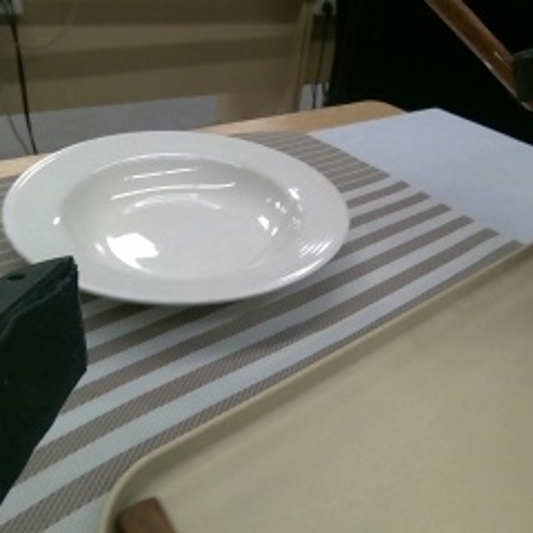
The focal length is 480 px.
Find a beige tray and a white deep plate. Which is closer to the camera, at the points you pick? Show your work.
Beige tray: pixel (434, 434), depth ~ 21.9 cm
White deep plate: pixel (192, 216), depth ~ 34.1 cm
Depths: 21.9 < 34.1
Closer: beige tray
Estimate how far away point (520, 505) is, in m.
0.20
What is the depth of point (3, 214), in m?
0.27
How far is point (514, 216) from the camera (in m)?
0.41
